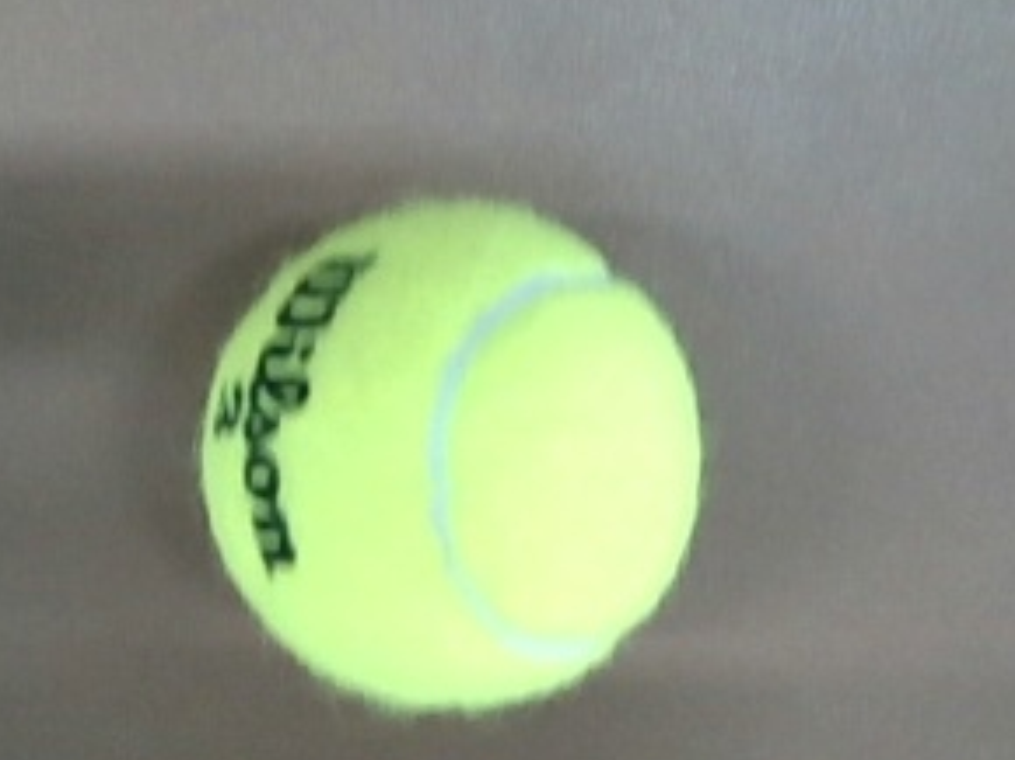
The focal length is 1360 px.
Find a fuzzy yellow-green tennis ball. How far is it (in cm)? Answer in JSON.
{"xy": [456, 415], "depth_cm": 15.4}
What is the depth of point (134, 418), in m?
0.216
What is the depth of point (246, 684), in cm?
22.6
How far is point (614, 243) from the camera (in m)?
0.207
